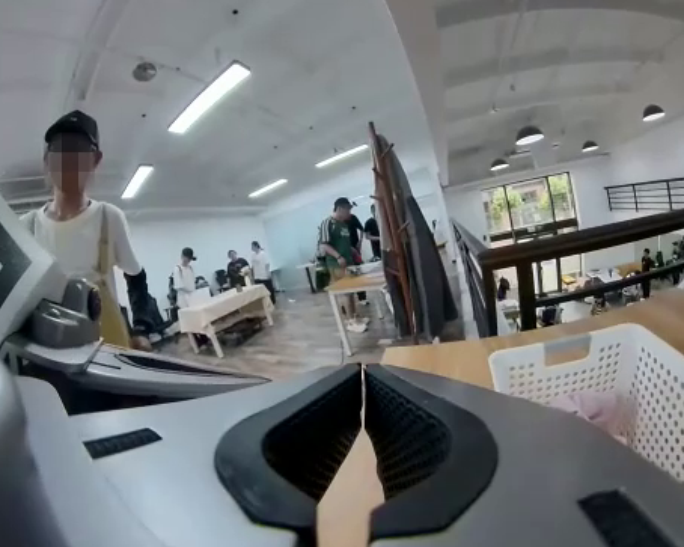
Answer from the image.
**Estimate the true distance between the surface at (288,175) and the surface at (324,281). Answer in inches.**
154.7 in

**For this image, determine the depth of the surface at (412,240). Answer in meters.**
1.087 m

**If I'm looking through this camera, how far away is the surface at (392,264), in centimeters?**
112.8 cm

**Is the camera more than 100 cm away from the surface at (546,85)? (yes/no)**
yes

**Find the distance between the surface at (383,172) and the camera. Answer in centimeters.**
103.5 cm

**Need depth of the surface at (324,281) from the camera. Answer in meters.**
2.676 m

